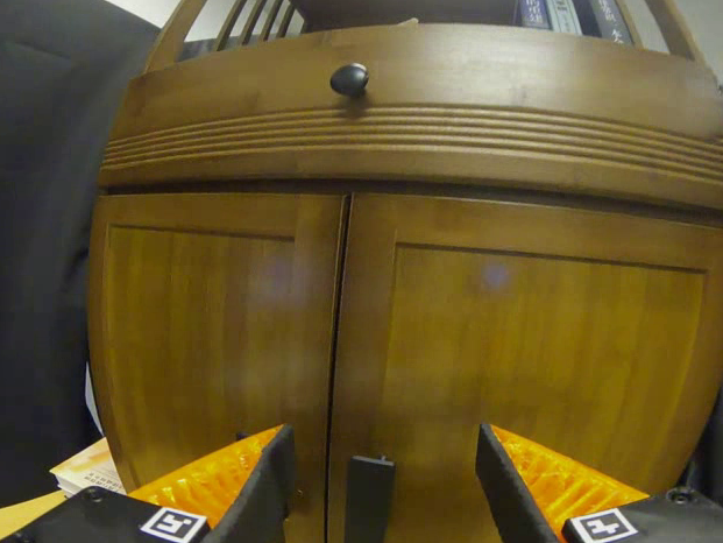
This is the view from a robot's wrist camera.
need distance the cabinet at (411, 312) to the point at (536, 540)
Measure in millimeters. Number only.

181

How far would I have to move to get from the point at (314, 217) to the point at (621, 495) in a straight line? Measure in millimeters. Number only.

245

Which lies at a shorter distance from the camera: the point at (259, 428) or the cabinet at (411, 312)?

cabinet at (411, 312)

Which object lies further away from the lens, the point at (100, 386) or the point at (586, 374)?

point at (100, 386)

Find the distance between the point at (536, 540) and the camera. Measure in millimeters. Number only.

64

